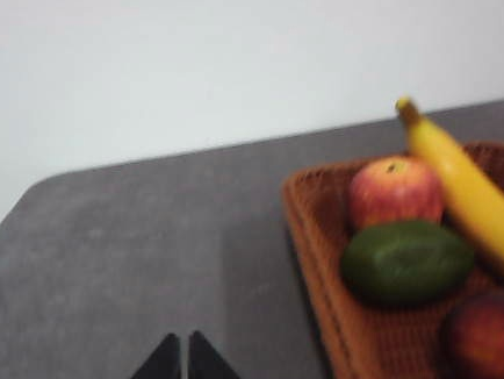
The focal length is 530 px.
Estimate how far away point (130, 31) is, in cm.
68.1
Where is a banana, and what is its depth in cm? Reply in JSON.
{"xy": [479, 205], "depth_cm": 37.2}
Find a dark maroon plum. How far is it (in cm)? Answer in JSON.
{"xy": [496, 344], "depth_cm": 25.4}
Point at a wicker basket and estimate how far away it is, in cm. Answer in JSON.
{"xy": [351, 362], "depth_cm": 25.0}
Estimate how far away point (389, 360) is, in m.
0.32
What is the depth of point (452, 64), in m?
0.69
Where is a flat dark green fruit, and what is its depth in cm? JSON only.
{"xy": [405, 264], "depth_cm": 33.1}
